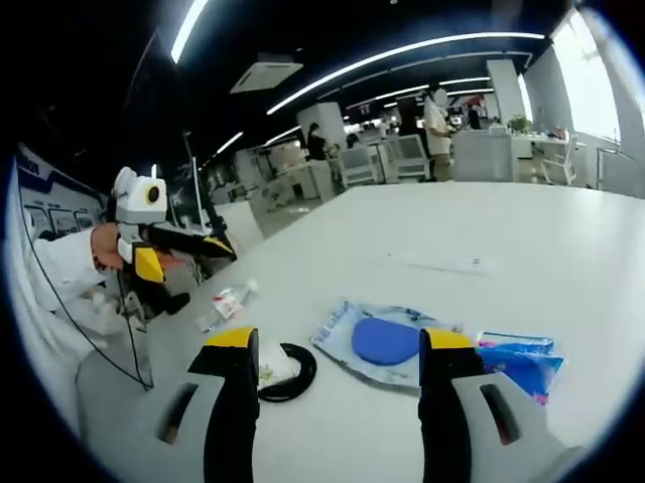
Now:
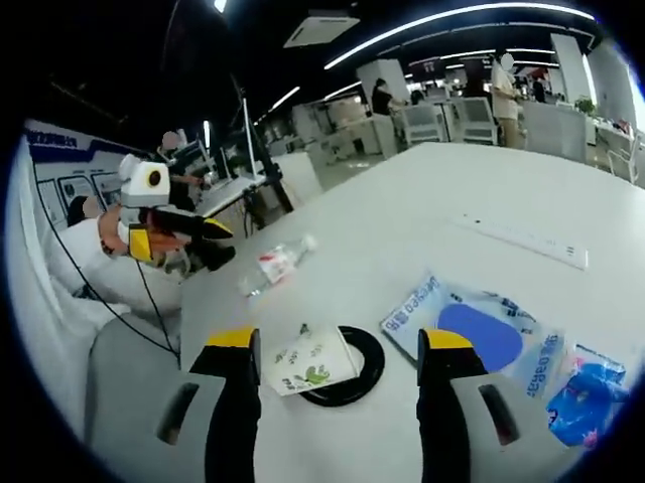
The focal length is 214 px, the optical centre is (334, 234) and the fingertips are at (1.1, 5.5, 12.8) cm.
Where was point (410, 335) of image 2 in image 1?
[333, 345]
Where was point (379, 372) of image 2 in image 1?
[312, 372]
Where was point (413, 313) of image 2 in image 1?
[333, 329]
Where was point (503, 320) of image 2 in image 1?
[407, 324]
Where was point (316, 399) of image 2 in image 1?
[264, 396]
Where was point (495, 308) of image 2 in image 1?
[400, 317]
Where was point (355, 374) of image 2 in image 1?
[293, 375]
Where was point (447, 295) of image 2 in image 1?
[360, 313]
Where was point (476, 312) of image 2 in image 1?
[384, 322]
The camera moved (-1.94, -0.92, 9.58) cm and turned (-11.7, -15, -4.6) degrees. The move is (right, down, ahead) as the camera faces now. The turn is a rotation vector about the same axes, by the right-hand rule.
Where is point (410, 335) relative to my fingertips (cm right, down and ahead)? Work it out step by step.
Same point in image 1: (333, 345)
Lens distortion: large, but it mostly cancels out here
With the camera's turn undone = (333, 345) rotated by (11.7, 15, 4.6) degrees = (381, 298)
Disparity in y = 298 - 335 = -37 px
Pixels from centre = 298 - 234 = 64 px
Depth = (focal length * move down - pixels from centre * move ahead) / disparity = (214 * (-0.92) - 64 * 9.58) / (-37) = (-196.88 - 613.12) / (-37) = -810 / (-37) = 21.9 cm
Right of the camera: about 9.0 cm
Down from the camera: about 11.9 cm
Offset = (right, down, depth) - fingertips = (9.0, 11.9, 21.9) - (1.1, 5.5, 12.8) = (7.9, 6.4, 9.1) cm
Between the fingers? no
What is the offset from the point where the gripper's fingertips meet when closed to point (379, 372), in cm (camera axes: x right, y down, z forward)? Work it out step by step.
Same point in image 1: (312, 372)
Lens distortion: large, but it mostly cancels out here
With the camera's turn undone = (312, 372) rotated by (11.7, 15, 4.6) degrees = (360, 317)
Disparity in y = 317 - 372 = -55 px
Pixels from centre = 317 - 234 = 83 px
Depth = (focal length * move down - pixels from centre * move ahead) / disparity = (214 * (-0.92) - 83 * 9.58) / (-55) = (-196.88 - 795.14) / (-55) = -992.02 / (-55) = 18.0 cm
Right of the camera: about 4.6 cm
Down from the camera: about 14.1 cm
Offset = (right, down, depth) - fingertips = (4.6, 14.1, 18.0) - (1.1, 5.5, 12.8) = (3.5, 8.6, 5.2) cm
Between the fingers? no
